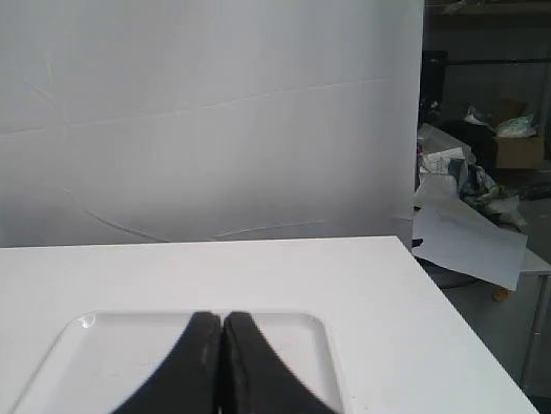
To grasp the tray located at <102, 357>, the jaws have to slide left.
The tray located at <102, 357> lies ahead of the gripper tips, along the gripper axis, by 31.8 centimeters.
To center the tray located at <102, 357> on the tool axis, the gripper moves 10.4 centimeters left and 21.0 centimeters down.
